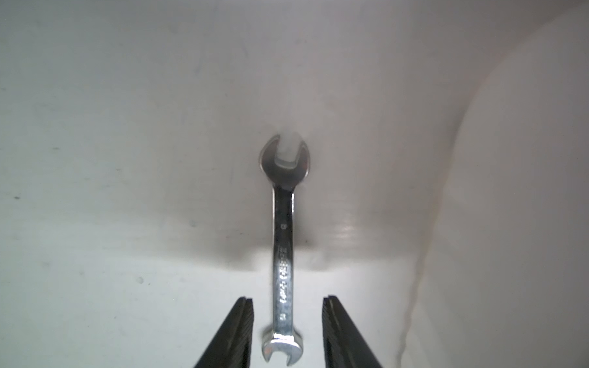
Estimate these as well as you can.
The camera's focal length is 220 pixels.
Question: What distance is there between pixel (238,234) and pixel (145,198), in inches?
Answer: 1.7 inches

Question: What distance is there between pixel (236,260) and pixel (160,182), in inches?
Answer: 1.9 inches

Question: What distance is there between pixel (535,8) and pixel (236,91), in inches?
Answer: 3.9 inches

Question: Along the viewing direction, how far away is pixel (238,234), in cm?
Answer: 10.0 centimetres

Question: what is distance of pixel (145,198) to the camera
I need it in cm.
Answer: 9.4 centimetres

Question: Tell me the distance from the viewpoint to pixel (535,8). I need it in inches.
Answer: 2.7 inches

